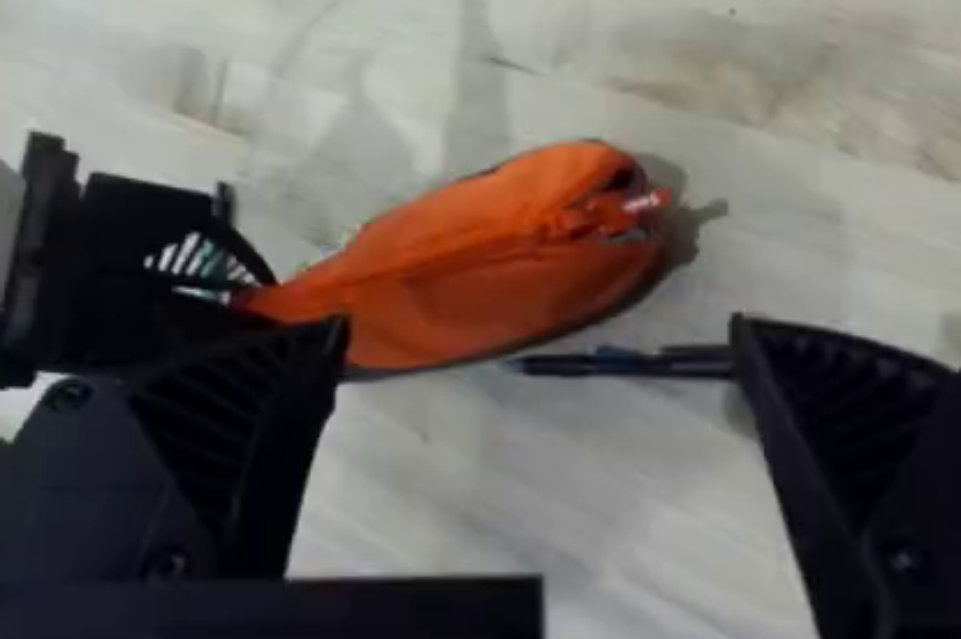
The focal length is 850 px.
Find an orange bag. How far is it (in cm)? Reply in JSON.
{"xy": [501, 260], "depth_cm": 36.7}
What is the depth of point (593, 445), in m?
0.43
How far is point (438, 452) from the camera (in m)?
0.48
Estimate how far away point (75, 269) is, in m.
0.36
